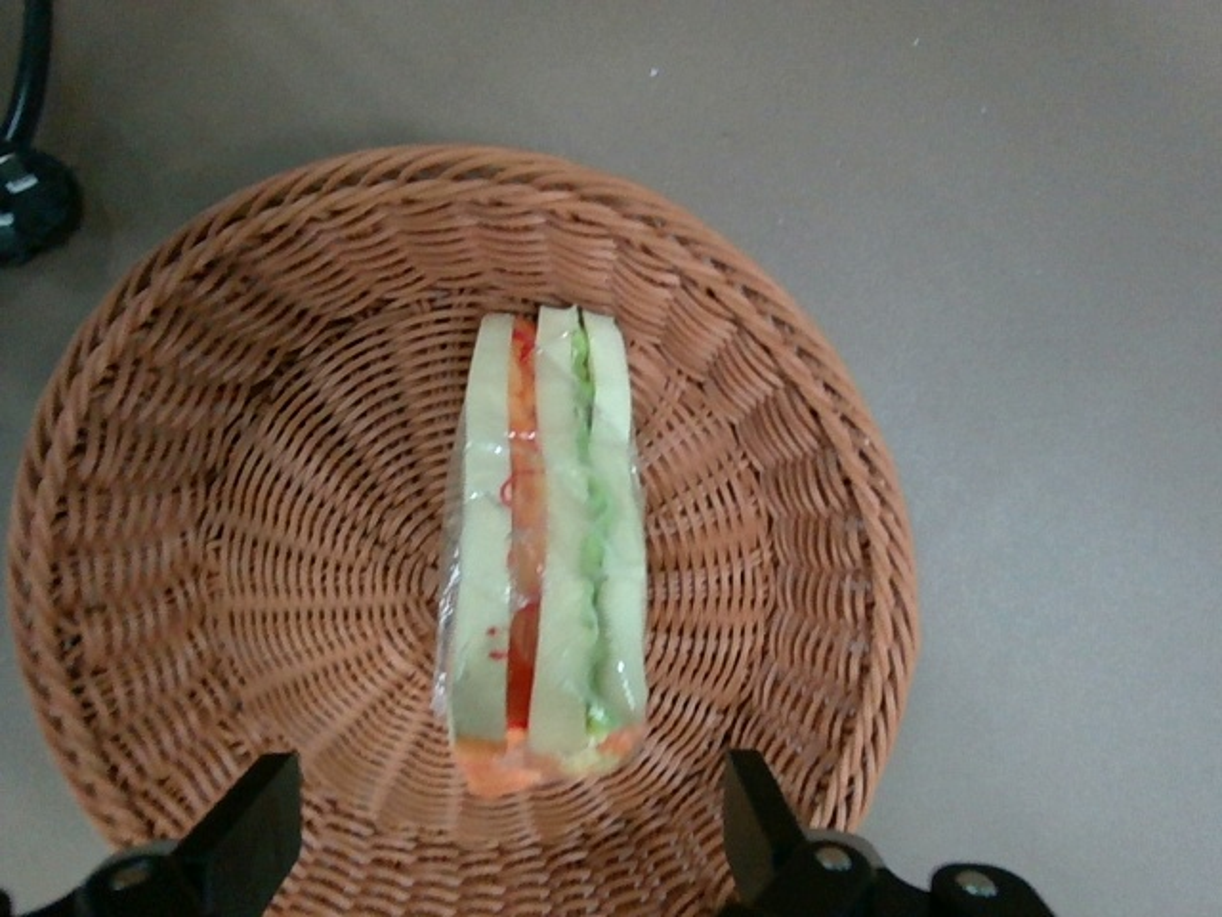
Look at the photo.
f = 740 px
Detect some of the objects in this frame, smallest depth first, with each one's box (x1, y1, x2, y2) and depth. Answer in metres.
1. wrapped sandwich: [437, 308, 647, 797]; 0.210 m
2. brown wicker basket: [10, 147, 916, 917]; 0.269 m

